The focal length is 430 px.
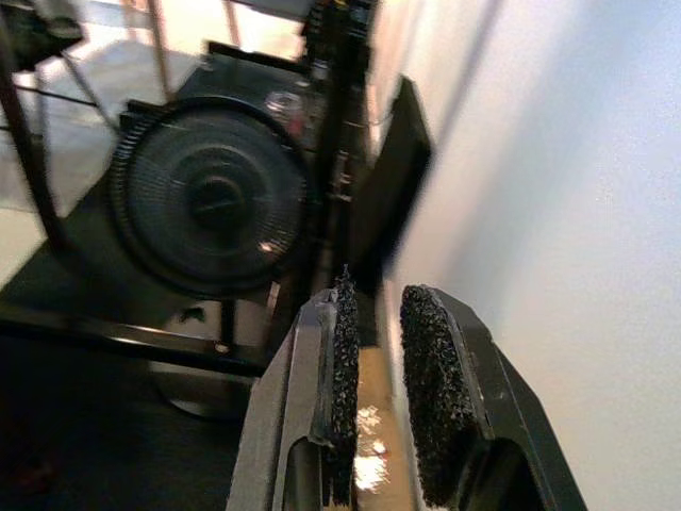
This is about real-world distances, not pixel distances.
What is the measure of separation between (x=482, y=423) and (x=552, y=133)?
1.820ft

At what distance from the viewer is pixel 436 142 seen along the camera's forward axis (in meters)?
0.965

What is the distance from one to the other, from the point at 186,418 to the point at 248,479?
926 mm

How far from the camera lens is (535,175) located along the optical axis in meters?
0.557

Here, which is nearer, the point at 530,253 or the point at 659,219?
the point at 659,219

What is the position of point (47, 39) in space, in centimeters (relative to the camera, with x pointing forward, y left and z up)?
(110.1, 75.0, 53.7)

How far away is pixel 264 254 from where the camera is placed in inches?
29.21

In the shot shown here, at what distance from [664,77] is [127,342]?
2.963 ft

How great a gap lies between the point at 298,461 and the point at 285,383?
0.014 m

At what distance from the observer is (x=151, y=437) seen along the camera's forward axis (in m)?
0.848

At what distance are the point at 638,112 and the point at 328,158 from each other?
0.691 m

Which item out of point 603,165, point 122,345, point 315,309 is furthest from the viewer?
point 122,345

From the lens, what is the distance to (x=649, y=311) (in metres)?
0.352

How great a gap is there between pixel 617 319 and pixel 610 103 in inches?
8.78

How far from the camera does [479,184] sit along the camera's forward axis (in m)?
0.725

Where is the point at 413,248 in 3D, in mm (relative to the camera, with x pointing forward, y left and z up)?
(999, -166, 5)

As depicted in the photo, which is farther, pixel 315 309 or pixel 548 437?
pixel 315 309

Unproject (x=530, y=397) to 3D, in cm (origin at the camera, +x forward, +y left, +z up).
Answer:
(7.4, -3.2, -2.5)

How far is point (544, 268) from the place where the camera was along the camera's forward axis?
50.1 centimetres

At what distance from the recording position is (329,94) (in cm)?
87.9

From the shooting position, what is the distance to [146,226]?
0.700 m

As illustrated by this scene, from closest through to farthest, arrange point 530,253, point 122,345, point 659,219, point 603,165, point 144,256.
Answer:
1. point 659,219
2. point 603,165
3. point 530,253
4. point 144,256
5. point 122,345

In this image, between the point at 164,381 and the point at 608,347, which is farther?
the point at 164,381
